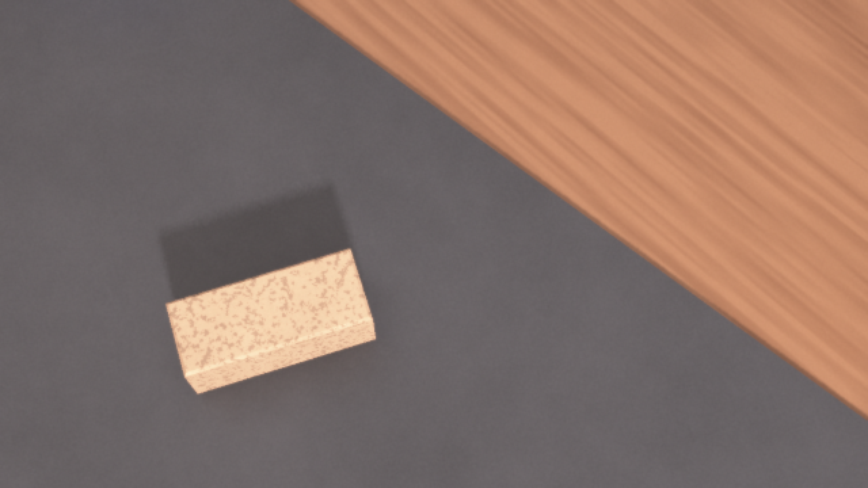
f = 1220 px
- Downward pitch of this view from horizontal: 70 deg
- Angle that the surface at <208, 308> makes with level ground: 0 deg
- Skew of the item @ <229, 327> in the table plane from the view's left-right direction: 18 deg
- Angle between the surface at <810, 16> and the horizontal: 0 deg
